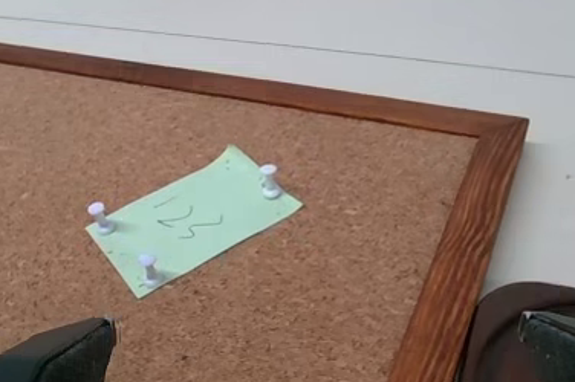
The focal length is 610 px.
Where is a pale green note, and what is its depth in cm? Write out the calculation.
Position in the image: (190, 220)
Edge pixels: (112, 263), (258, 181)
Size in pixels = √((258 - 112)² + (263 - 181)²) = 167 px
True size ≈ 7.0 cm
Distance = focal length · true size / size in pixels = 610 · 7.0 / 167 = 25.6 cm
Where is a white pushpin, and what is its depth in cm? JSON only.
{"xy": [98, 211], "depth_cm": 23.5}
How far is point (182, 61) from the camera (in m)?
0.359
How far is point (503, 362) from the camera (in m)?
0.184
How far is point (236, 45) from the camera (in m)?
0.367
